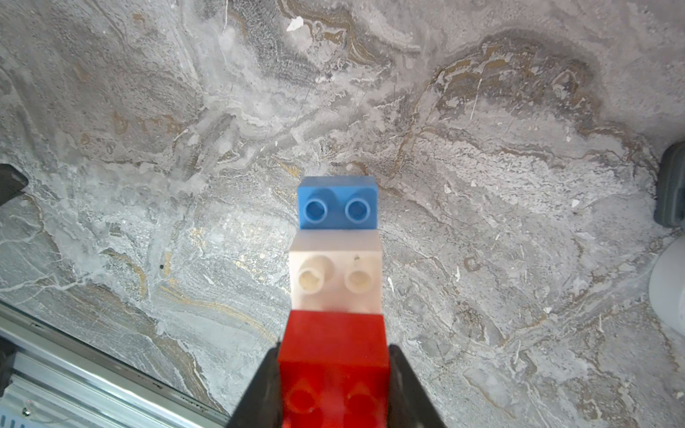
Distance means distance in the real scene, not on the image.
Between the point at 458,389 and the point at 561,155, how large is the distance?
210mm

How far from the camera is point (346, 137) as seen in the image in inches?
8.75

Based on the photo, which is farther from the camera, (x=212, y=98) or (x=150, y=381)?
(x=150, y=381)

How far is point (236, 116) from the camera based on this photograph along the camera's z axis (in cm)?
22.1

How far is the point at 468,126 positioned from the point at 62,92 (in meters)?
0.312

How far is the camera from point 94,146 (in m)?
0.231

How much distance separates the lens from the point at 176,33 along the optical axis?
0.205 m

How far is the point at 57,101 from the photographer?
8.73 inches

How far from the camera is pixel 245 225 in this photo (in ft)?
0.809

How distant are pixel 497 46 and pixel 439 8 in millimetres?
47

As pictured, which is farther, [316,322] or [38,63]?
[38,63]

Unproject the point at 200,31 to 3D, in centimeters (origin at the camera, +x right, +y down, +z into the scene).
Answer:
(-10.3, -12.3, 20.4)

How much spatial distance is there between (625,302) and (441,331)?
0.150 meters

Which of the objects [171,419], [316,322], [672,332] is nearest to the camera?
[316,322]

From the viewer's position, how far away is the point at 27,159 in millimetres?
236

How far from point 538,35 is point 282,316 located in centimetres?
28.3

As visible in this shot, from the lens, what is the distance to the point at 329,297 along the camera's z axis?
0.346 feet

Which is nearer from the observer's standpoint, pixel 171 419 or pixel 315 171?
pixel 315 171

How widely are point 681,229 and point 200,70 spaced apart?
0.381 metres

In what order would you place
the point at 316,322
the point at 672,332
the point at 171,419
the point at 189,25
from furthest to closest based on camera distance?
the point at 171,419, the point at 672,332, the point at 189,25, the point at 316,322

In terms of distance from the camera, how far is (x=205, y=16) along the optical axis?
0.201m

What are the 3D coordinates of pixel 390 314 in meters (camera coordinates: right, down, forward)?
(0.041, 0.082, 0.266)

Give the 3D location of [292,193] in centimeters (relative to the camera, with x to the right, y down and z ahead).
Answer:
(-4.1, -1.6, 23.7)
